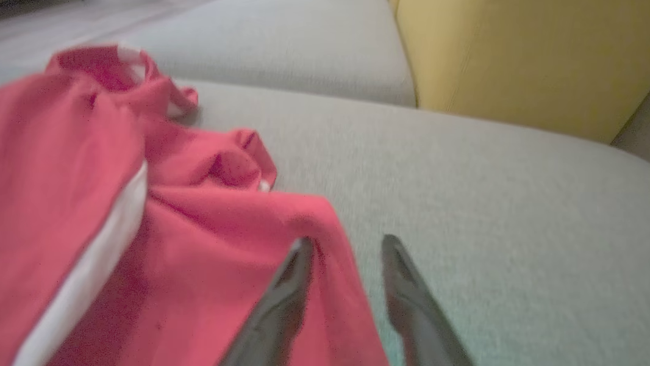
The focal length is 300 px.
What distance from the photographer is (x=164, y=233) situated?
0.131 metres

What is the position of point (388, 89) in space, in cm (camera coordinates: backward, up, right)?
(-53.5, 15.9, 10.9)

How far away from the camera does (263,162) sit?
0.672 ft

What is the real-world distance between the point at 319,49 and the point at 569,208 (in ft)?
1.577

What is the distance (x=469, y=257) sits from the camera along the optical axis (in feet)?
0.546

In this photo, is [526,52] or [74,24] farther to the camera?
[74,24]

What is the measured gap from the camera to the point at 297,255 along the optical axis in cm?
9.9

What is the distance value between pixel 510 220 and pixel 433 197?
53 mm

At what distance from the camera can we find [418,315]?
71 millimetres

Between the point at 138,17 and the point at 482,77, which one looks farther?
the point at 138,17

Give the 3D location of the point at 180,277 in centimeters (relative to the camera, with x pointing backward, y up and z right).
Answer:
(-12.7, -4.0, -6.1)

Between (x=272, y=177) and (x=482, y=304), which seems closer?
(x=482, y=304)

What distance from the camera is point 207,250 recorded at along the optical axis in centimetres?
12.7

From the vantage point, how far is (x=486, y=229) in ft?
0.607

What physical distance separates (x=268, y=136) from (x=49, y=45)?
2.032m

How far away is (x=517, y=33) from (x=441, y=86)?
0.124 m

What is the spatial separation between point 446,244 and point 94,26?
2.494 meters

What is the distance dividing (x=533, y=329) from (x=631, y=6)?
1.481ft

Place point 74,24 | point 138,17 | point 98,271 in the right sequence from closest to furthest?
point 98,271
point 74,24
point 138,17

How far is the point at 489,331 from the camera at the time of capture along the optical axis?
13.2 centimetres

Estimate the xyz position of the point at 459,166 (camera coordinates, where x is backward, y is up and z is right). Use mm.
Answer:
(-242, 13, 110)

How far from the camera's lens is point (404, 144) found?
0.262 metres

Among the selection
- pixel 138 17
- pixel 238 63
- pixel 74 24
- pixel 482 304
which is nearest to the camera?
pixel 482 304
